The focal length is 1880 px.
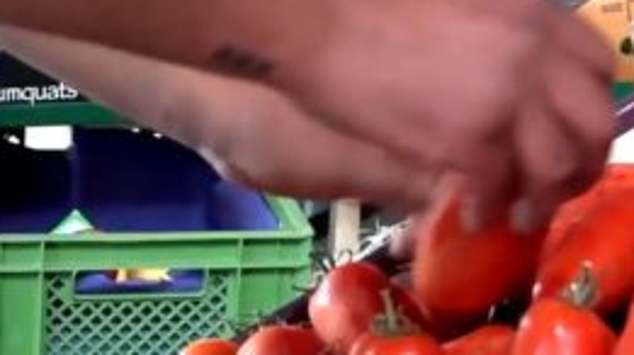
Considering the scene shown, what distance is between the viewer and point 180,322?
239 centimetres

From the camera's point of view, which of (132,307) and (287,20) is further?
(132,307)

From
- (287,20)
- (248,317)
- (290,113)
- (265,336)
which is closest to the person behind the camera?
(287,20)

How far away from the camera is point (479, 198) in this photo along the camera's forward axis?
2.69 feet

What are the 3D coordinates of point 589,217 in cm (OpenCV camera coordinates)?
(18, 3, 125)

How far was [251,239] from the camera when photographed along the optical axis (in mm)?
2361

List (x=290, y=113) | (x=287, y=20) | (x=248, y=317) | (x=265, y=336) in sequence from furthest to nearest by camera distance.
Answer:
(x=248, y=317)
(x=265, y=336)
(x=290, y=113)
(x=287, y=20)

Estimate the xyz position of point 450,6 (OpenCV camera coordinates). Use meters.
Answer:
(0.05, -0.07, 0.77)

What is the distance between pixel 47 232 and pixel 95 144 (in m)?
0.24

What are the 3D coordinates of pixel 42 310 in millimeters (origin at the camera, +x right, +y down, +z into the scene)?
(-340, 164, 2343)

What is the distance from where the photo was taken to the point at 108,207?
271 centimetres

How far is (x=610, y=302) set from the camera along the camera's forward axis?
1.22 meters

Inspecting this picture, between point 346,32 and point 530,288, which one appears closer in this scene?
point 346,32

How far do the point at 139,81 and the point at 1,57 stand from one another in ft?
5.36

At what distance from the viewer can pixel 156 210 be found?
2.71 metres

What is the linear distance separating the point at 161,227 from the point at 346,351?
137 centimetres

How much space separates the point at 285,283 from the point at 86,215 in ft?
1.38

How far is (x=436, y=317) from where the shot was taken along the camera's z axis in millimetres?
1321

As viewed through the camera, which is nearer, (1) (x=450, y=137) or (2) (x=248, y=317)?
(1) (x=450, y=137)

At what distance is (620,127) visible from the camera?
1489mm

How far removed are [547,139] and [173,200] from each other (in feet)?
6.44

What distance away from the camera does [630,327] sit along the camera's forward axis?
1133 millimetres

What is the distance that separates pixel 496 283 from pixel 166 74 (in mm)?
284
